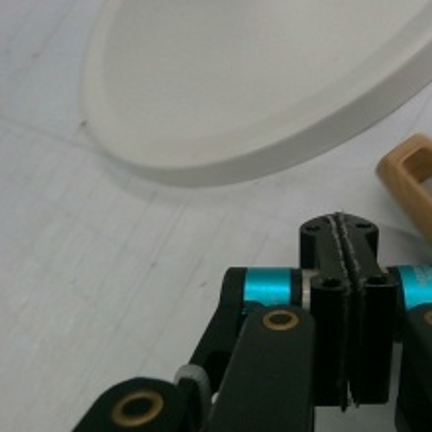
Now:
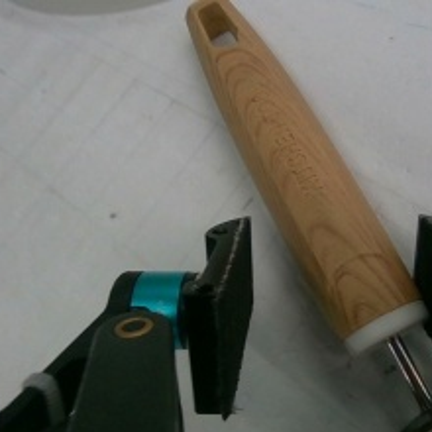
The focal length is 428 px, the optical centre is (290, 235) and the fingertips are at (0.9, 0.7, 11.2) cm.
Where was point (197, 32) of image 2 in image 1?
[405, 190]
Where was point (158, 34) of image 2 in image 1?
[331, 194]
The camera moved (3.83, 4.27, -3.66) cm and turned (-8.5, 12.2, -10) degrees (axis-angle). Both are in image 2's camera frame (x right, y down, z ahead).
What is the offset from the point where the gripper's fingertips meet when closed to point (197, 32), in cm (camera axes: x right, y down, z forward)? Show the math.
Match in image 1: (405, 190)
Lens distortion: small
With the camera's turn undone = (405, 190) rotated by (8.5, -12.2, 10) degrees = (325, 140)
Parallax in x = 325 - 197 = 128 px
Pixels from centre = 325 - 290 = 35 px
Depth = (focal length · move right - pixels from centre · move ahead) / parallax = (428 · 3.83 - 35 · (-3.66)) / 128 = (1639.24 - (-128.1)) / 128 = 1767.34 / 128 = 13.8 cm
Right of the camera = (x - centre x) · depth / focal length = (197 - 290) · 13.8 / 428 = -3.0 cm
Down from the camera = (y - centre y) · depth / focal length = (32 - 235) · 13.8 / 428 = -6.5 cm
From the fingertips = (right, down, depth) - fingertips = (-3.0, -6.5, 13.8) - (0.9, 0.7, 11.2) = (-3.9, -7.2, 2.6) cm
Is that point where the fingertips would close? no
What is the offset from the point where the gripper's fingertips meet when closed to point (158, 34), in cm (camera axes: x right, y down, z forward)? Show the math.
Match in image 1: (331, 194)
Lens distortion: small
With the camera's turn undone = (331, 194) rotated by (8.5, -12.2, 10) degrees = (252, 129)
Parallax in y = 129 - 34 = 95 px
Pixels from centre = 129 - 235 = -106 px
Depth = (focal length · move down - pixels from centre · move ahead) / parallax = (428 · 4.27 - (-106) · (-3.66)) / 95 = (1827.56 - 387.96) / 95 = 1439.6 / 95 = 15.2 cm
Right of the camera = (x - centre x) · depth / focal length = (158 - 290) · 15.2 / 428 = -4.7 cm
Down from the camera = (y - centre y) · depth / focal length = (34 - 235) · 15.2 / 428 = -7.1 cm
From the fingertips = (right, down, depth) - fingertips = (-4.7, -7.1, 15.2) - (0.9, 0.7, 11.2) = (-5.6, -7.8, 4.0) cm
Is that point where the fingertips would close? no
